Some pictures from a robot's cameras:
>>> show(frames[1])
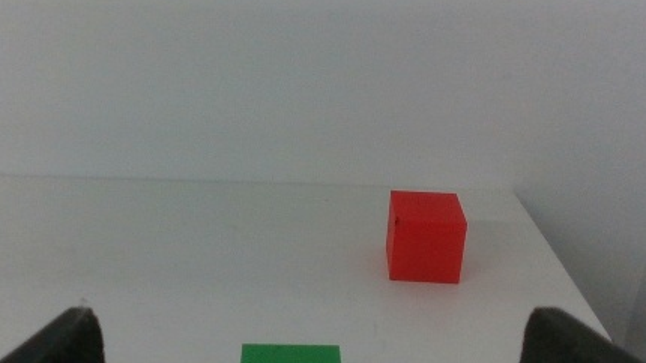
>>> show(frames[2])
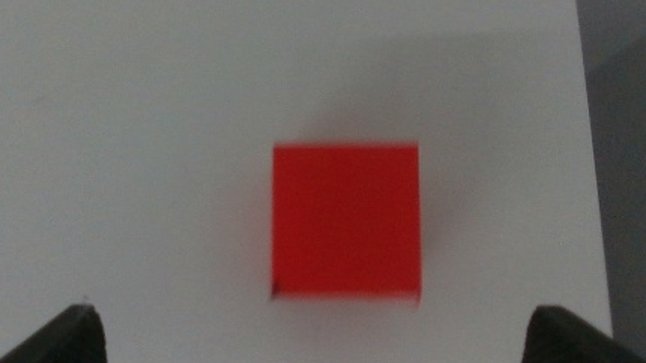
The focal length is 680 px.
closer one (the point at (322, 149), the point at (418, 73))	the point at (322, 149)
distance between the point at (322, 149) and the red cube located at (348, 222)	3cm
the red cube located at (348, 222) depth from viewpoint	23cm
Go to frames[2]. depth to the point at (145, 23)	28cm
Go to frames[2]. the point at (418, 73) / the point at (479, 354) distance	12cm
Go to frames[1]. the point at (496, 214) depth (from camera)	60cm
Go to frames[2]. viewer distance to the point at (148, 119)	28cm
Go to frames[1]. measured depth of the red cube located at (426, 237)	49cm
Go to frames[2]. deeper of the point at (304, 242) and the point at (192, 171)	the point at (192, 171)
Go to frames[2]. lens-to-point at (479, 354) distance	28cm
